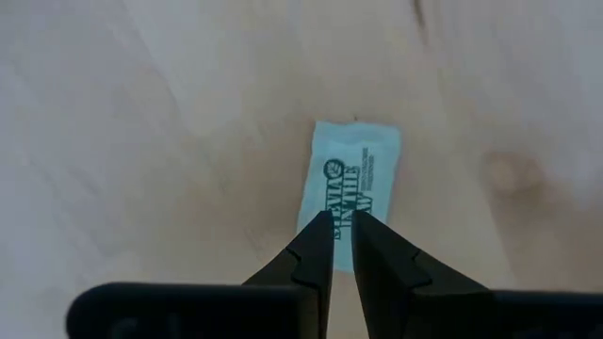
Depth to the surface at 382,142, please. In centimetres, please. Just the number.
12.3
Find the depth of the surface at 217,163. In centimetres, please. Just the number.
12.5
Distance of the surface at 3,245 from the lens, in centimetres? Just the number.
12.8
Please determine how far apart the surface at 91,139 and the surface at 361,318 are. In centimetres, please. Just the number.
13.7
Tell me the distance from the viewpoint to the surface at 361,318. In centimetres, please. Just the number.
13.6
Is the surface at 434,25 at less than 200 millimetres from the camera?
yep
